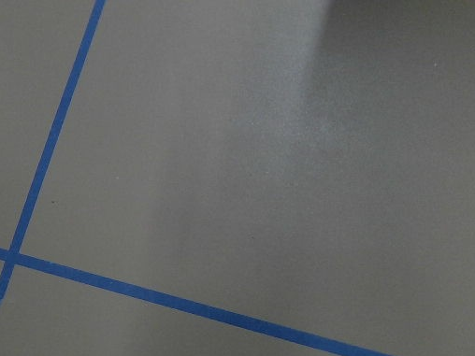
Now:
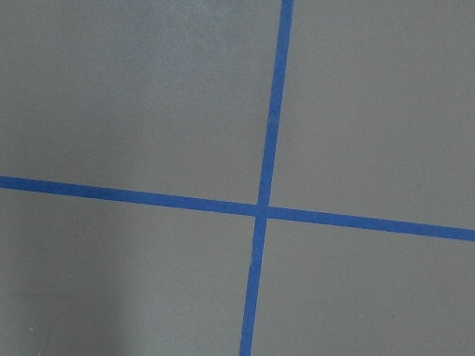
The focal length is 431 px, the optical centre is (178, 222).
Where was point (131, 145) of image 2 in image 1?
[351, 293]
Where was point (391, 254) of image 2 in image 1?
out of view
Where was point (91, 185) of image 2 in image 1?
[301, 331]
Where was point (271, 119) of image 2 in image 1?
out of view
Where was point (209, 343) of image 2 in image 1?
out of view
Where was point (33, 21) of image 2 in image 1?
[261, 158]
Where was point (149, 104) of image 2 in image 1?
[375, 252]
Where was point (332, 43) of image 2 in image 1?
out of view
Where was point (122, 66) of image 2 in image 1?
[348, 210]
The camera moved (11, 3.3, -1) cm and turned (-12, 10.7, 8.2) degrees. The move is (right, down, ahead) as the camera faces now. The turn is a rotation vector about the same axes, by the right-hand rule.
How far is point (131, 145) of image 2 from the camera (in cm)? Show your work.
In image 1: (351, 293)
Lens distortion: small
With the camera's turn undone = (351, 293) rotated by (12, -10.7, -8.2) degrees = (264, 183)
Disparity in x = 264 - 131 = 133 px
Pixels from centre = 264 - 178 = 86 px
Depth = (focal length * move right - pixels from centre * move ahead) / disparity = (431 * 11 - 86 * (-1)) / 133 = (4741 - (-86)) / 133 = 4827 / 133 = 36.3 cm
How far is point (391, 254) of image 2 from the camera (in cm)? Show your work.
In image 1: out of view, so can't triangulate
Depth ~ 37.7 cm
